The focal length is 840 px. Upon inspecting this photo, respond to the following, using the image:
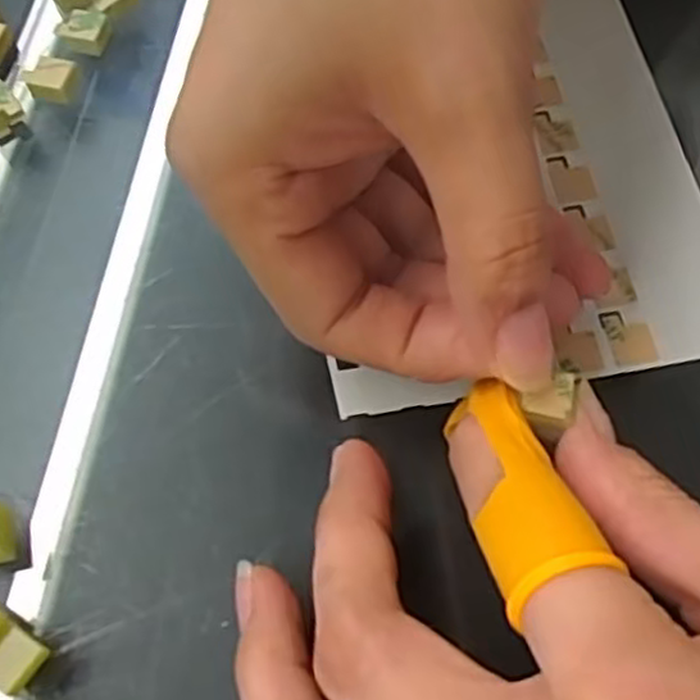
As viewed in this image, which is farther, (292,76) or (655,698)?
(292,76)

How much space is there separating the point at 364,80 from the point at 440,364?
0.180 feet

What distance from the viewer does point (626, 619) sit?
0.117 meters

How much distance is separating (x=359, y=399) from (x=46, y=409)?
2.634 ft

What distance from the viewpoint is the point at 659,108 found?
0.210 m

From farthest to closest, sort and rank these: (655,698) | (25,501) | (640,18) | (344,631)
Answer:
1. (25,501)
2. (640,18)
3. (344,631)
4. (655,698)

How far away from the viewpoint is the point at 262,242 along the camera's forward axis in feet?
0.485

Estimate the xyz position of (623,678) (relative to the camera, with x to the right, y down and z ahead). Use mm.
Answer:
(35, 42, 109)

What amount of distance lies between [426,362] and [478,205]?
0.112ft

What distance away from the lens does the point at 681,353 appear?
0.185m

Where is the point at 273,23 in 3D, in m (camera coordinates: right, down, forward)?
(-0.012, -0.051, 0.132)

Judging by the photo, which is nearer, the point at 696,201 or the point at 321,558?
the point at 321,558

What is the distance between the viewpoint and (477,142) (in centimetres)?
13.6

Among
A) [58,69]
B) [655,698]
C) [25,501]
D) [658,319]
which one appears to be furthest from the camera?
[25,501]

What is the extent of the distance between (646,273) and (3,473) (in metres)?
0.852

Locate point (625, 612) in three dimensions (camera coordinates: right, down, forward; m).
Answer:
(0.038, 0.036, 0.118)

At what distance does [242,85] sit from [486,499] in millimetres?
79

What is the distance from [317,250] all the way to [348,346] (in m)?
0.021

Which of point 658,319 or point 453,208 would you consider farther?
point 658,319

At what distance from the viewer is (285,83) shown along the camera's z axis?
5.24 inches

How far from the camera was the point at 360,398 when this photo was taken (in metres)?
0.180

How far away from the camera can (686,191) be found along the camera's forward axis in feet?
0.671

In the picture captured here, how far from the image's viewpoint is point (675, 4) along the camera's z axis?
0.945 ft
